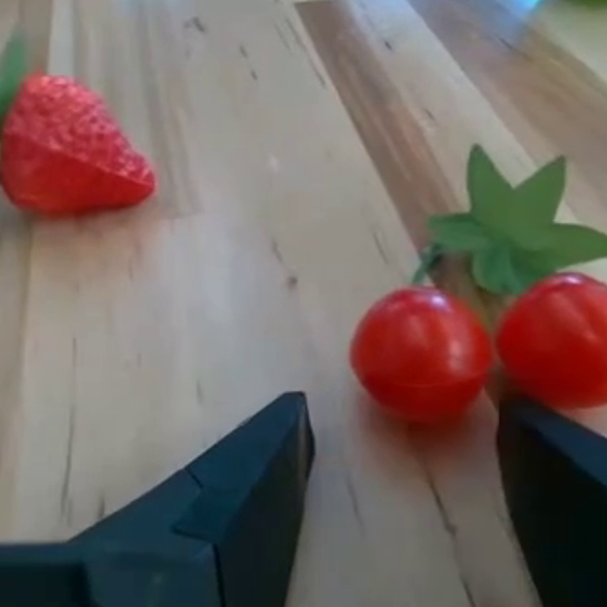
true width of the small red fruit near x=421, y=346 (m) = 0.026
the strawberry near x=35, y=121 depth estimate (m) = 0.145
